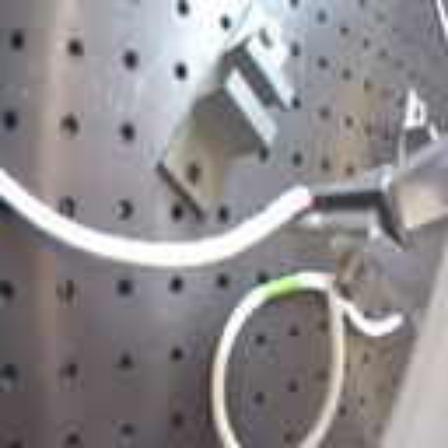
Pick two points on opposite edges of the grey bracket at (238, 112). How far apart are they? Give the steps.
Physical size ≈ 8.4 cm
Edges: (188, 197), (279, 44)
Size in pixels = √((279 − 188)² + (197 − 44)²) = 178 px
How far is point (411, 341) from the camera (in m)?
0.285
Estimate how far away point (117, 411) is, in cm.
14.4
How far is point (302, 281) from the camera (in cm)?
19.2
